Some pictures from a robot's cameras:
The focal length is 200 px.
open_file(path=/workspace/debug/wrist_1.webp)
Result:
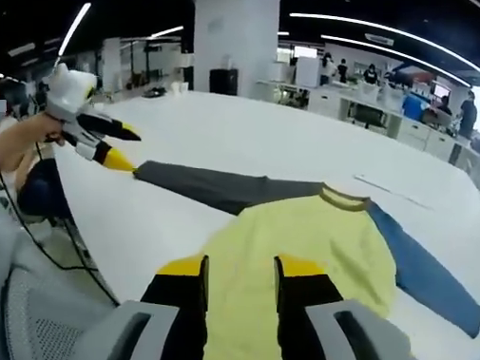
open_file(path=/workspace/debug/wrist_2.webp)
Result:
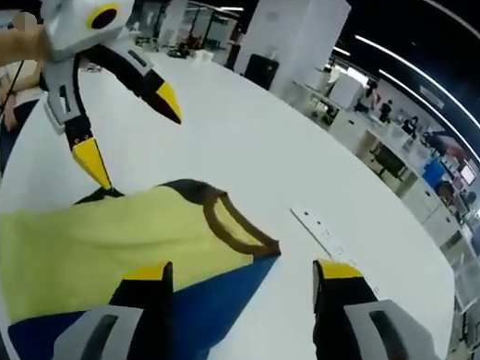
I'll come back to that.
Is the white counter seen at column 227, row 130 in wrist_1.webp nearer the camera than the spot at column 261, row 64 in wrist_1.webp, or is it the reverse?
The white counter seen at column 227, row 130 in wrist_1.webp
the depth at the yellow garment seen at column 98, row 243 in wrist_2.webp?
190 mm
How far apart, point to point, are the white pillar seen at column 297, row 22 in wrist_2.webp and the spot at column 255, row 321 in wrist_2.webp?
3005 mm
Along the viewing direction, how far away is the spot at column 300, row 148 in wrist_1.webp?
642 mm
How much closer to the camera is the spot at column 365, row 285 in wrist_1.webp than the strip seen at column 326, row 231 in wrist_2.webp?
135 mm
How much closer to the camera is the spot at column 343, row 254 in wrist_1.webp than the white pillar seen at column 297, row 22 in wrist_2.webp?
1657 mm
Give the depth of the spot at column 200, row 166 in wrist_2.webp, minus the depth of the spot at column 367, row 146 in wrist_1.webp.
-322 mm
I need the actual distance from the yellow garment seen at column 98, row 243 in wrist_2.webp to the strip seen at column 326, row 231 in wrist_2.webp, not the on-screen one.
397 mm
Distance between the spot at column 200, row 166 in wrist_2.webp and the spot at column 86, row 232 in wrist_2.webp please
253 mm
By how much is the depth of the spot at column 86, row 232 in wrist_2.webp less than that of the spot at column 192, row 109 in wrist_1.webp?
819 mm
